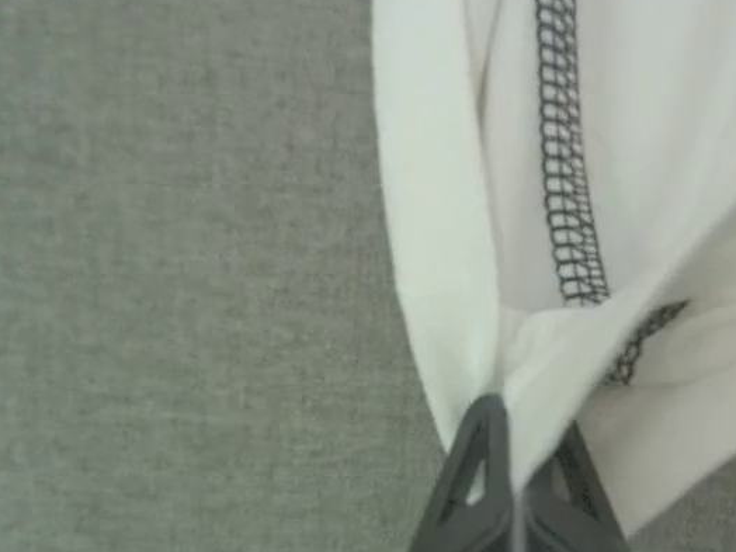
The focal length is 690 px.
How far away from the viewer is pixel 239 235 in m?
0.125

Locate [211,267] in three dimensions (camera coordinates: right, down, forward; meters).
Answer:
(-0.025, -0.001, 0.125)

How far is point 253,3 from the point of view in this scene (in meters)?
0.129

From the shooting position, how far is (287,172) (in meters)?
0.124

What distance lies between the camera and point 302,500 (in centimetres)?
11.8

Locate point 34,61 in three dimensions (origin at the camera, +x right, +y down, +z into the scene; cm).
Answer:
(-5.3, -3.5, 12.9)

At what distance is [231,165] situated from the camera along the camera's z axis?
0.126 meters

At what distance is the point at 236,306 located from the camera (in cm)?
12.4

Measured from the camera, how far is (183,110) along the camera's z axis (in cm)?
12.8

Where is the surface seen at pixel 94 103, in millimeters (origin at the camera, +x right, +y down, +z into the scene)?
(-44, -28, 128)

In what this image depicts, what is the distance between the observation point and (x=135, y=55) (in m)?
0.129

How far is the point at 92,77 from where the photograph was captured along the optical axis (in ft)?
0.422
